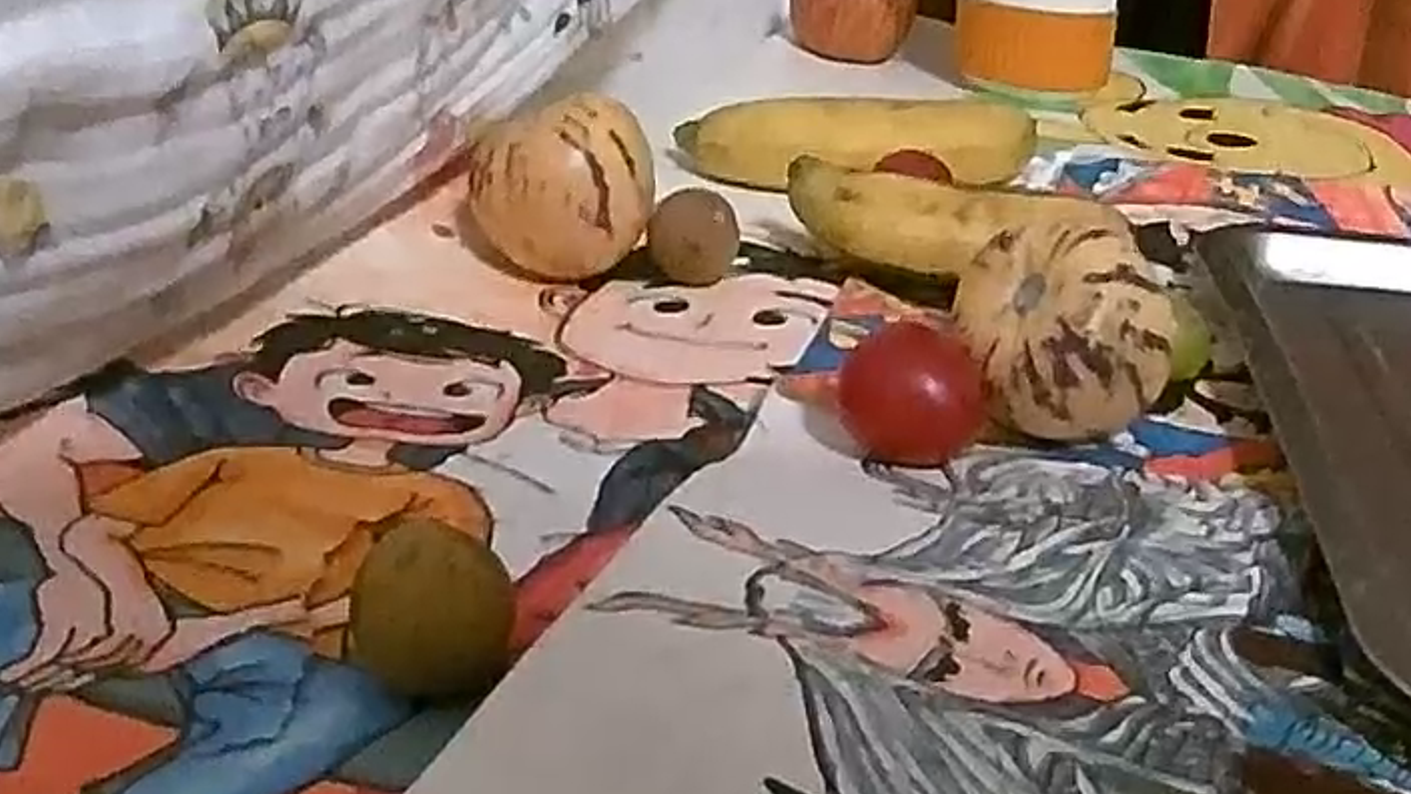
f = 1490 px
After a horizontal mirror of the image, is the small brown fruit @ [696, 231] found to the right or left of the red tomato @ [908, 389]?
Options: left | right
right

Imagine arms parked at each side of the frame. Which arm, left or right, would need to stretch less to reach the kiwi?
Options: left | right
left

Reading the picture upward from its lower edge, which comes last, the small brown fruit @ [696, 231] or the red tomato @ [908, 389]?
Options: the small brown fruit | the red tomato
the small brown fruit

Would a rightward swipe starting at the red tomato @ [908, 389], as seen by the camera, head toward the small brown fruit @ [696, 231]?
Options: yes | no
no

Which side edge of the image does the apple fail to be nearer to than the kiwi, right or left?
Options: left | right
left

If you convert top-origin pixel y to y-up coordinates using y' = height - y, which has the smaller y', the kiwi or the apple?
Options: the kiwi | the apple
the kiwi

